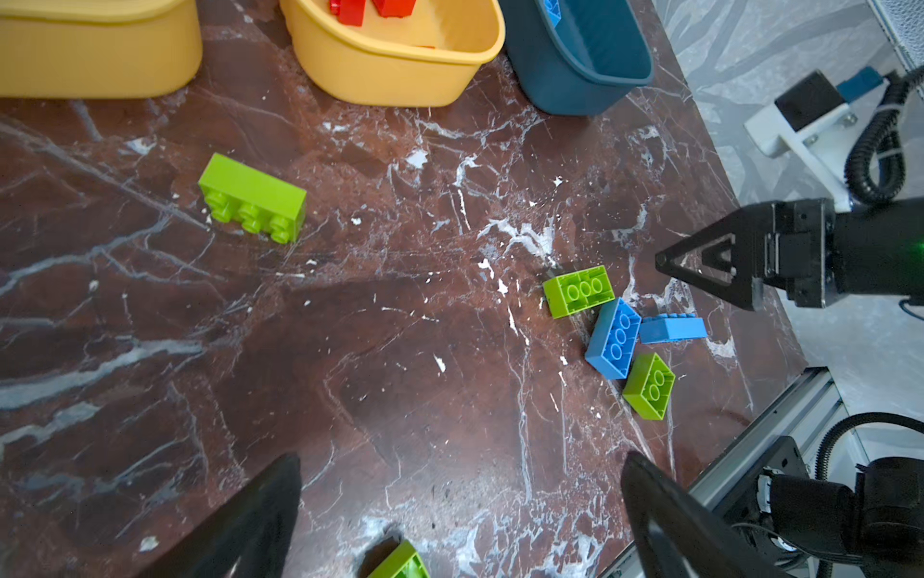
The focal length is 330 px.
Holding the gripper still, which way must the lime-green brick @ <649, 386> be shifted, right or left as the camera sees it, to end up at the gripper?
Left.
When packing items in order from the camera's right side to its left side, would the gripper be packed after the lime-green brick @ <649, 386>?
Yes.
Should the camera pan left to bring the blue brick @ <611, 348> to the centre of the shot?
No.
